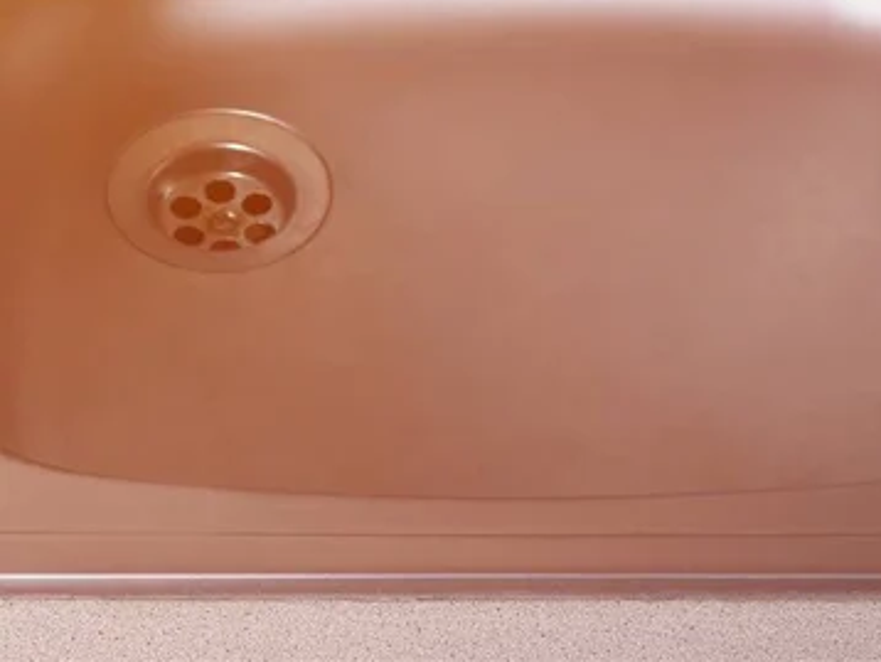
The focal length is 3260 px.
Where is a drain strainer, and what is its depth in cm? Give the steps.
Location: (220, 190)
Endpoints: (109, 195), (328, 188)
Apparent size = √((328 - 109)² + (195 - 188)²) = 219 px
Physical size ≈ 7.7 cm
Distance from the camera = focal length · physical size / apparent size = 3260 · 7.7 / 219 = 114.6 cm
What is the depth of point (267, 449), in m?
1.04
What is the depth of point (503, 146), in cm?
115.2
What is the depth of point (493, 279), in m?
1.10
